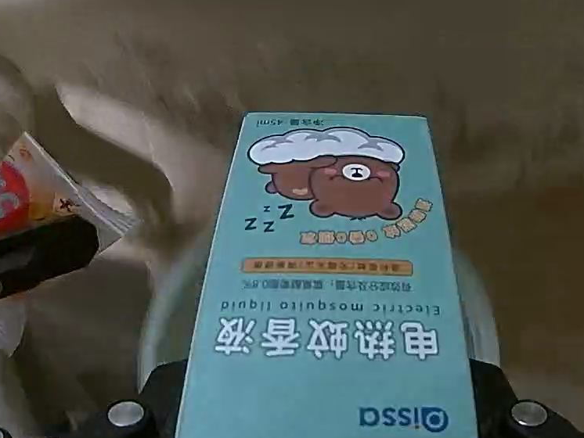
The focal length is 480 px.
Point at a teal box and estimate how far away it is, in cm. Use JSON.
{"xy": [326, 375], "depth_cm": 8.1}
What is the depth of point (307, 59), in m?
0.17
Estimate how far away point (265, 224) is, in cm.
10.5
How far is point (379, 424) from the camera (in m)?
0.07
